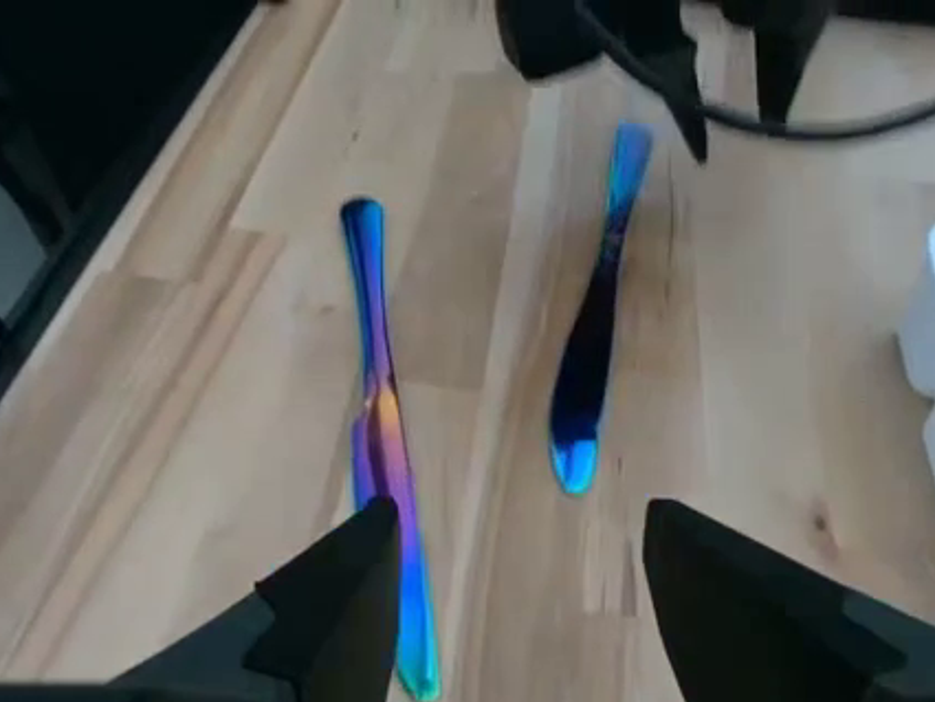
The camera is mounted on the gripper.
For the fingers to line up with the iridescent blue knife at [579, 386], the hand should shift 4.0 cm right.
The approach-axis offset between the TCP and the iridescent blue knife at [579, 386] is 17.6 cm.
